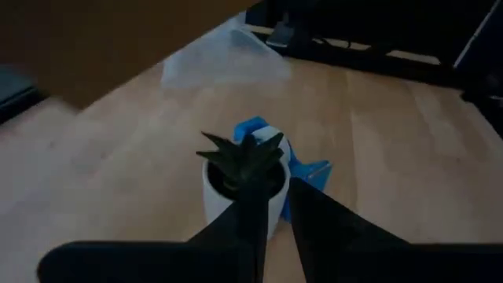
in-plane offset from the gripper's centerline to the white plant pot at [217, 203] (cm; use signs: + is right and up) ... [-3.9, -5.7]
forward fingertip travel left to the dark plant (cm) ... 9.7
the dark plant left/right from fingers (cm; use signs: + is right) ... -1.7
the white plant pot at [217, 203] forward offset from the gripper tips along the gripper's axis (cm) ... 7.6
